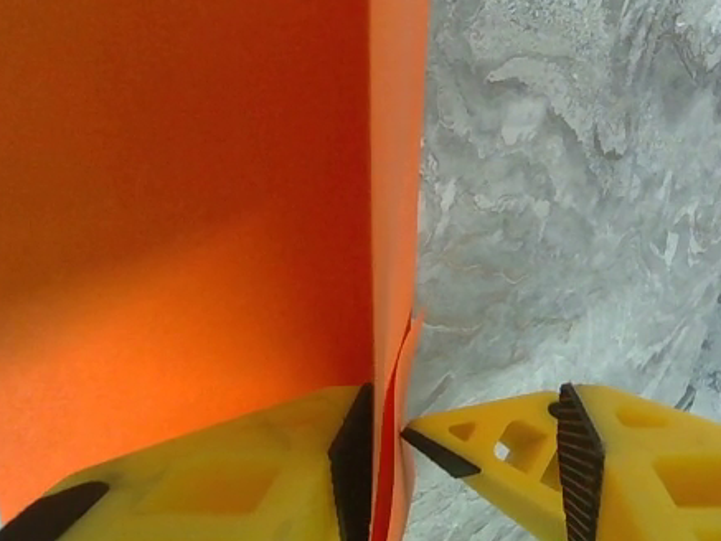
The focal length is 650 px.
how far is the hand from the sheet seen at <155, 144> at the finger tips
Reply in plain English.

6.0 cm from the fingertips.

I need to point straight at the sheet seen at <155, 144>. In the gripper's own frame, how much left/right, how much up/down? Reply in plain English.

It's 4.5 cm to the left and 3.5 cm up in the gripper's frame.

